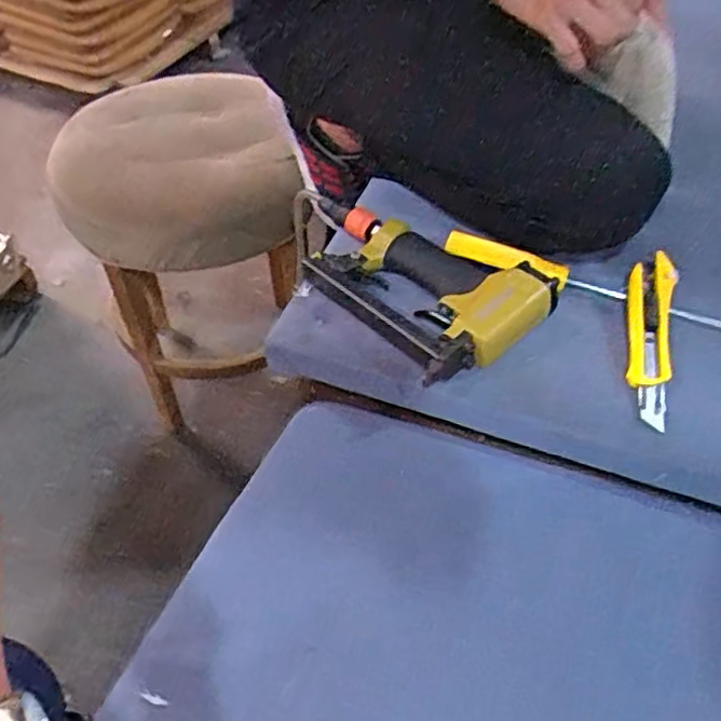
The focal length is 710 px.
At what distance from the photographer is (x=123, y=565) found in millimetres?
1451

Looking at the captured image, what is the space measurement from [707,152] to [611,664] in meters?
0.542

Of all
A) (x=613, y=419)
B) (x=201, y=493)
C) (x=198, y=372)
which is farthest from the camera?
(x=201, y=493)

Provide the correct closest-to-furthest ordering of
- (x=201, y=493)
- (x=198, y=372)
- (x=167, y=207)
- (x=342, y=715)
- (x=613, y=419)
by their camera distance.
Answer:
(x=342, y=715)
(x=613, y=419)
(x=167, y=207)
(x=198, y=372)
(x=201, y=493)

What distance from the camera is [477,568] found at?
53.3 centimetres

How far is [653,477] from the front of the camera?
1.814 ft

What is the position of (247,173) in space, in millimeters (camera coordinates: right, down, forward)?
(-178, -295, 1118)

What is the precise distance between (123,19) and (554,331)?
234.5cm

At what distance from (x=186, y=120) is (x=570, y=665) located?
102.2 cm

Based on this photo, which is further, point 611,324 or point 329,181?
point 329,181

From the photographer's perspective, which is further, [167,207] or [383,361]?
[167,207]

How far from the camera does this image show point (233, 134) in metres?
1.146

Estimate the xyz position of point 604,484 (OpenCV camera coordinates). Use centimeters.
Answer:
(19.4, 9.8, 56.2)

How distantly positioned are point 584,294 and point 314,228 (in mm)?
495

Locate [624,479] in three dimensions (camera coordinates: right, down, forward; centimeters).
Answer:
(20.9, 9.4, 56.0)

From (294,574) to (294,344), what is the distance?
20.3cm

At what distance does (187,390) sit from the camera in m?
1.605

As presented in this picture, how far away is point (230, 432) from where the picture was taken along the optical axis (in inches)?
61.37

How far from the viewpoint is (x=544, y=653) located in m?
0.495

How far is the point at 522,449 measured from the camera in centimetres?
58.5

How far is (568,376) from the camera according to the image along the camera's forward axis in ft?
1.922

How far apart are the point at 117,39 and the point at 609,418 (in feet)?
8.063

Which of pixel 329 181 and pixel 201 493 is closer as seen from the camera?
pixel 329 181
